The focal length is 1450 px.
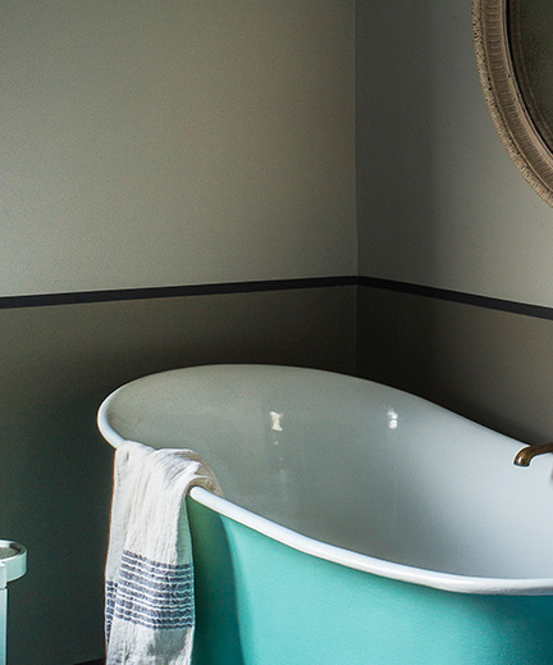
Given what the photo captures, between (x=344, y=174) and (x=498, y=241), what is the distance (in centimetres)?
54

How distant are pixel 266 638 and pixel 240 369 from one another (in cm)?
88

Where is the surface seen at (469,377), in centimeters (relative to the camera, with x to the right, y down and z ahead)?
(41, 9, 306)

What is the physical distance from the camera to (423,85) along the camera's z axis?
3.14 metres

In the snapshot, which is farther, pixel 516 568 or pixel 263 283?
pixel 263 283

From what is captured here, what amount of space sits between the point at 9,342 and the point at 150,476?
2.09 ft

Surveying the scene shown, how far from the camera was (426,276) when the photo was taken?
3181mm

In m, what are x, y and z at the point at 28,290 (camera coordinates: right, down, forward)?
(-0.50, -0.08, 2.97)

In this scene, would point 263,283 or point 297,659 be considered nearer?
point 297,659

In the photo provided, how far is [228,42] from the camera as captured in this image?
3170mm

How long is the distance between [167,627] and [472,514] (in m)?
0.68

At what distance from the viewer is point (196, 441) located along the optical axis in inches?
116

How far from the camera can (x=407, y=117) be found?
3.20m

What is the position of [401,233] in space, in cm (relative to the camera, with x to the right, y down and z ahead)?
(28, -22, 325)

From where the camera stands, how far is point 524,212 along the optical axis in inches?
113

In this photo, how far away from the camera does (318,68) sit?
330 cm

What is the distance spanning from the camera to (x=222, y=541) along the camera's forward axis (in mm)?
2336

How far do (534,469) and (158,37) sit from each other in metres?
1.21

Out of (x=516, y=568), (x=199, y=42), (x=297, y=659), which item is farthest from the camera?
(x=199, y=42)

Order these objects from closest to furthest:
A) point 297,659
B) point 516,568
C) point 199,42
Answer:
1. point 297,659
2. point 516,568
3. point 199,42

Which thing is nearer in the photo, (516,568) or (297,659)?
(297,659)

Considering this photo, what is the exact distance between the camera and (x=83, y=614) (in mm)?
3080

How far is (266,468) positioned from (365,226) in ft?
2.21
